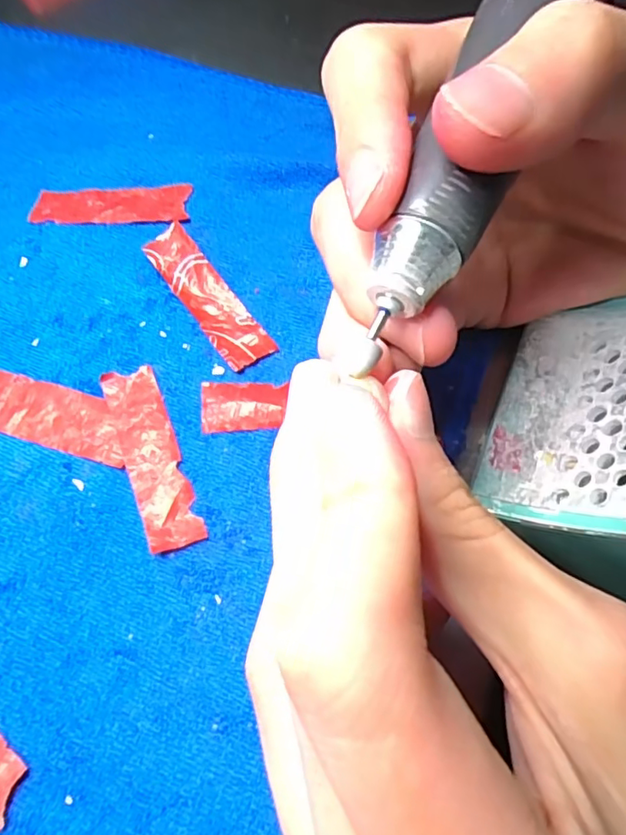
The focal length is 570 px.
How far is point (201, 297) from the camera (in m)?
0.185
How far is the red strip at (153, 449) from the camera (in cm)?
16.5
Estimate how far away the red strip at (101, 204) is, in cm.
20.8
